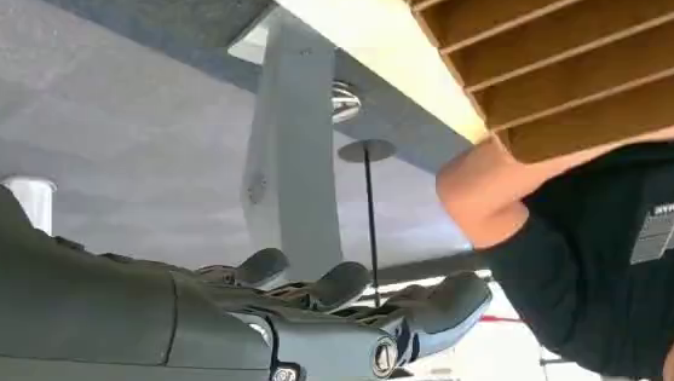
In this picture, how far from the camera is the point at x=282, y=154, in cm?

140.0 centimetres.

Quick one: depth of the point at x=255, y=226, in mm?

1437 millimetres.

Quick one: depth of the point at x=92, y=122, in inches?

83.0 inches.

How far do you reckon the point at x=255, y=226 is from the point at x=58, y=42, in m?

0.856 metres.

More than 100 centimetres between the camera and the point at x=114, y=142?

Yes.

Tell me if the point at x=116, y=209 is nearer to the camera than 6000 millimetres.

Yes.

